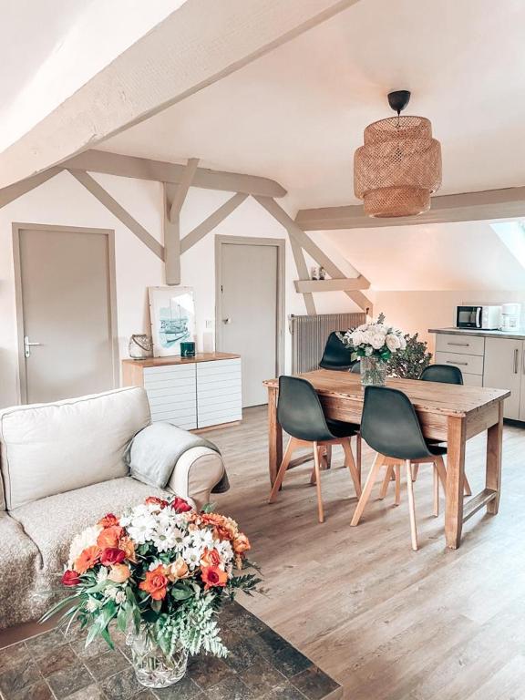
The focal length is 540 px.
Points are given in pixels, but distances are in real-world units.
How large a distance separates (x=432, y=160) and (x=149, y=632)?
2999 millimetres

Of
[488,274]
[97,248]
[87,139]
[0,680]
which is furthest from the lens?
[488,274]

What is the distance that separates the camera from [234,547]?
1.56 meters

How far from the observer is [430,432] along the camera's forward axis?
3.15 metres

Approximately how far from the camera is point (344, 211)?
634 cm

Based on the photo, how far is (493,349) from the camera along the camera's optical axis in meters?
5.81

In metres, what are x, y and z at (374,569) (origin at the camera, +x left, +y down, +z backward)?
(-0.59, 1.17, -2.87)

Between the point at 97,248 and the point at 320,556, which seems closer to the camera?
the point at 320,556

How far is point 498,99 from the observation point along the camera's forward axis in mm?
3441

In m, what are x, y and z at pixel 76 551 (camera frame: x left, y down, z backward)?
(0.51, 0.55, -1.48)

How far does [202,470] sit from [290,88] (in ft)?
7.90

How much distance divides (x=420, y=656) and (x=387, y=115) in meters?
3.36

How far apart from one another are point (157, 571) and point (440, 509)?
2.69m

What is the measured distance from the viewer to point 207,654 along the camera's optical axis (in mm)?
1580

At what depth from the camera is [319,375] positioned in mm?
4238

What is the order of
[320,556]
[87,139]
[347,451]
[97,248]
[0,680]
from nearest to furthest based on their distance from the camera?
[0,680]
[87,139]
[320,556]
[347,451]
[97,248]

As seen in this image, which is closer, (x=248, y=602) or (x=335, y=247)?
(x=248, y=602)

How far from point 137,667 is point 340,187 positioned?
533cm

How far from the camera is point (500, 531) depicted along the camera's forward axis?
3.26m

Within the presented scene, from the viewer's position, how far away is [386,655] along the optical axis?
2.21 m

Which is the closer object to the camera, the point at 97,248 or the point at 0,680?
the point at 0,680

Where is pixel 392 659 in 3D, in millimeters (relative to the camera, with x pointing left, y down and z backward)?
(-525, 1250, -2184)

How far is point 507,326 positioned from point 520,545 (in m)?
3.51
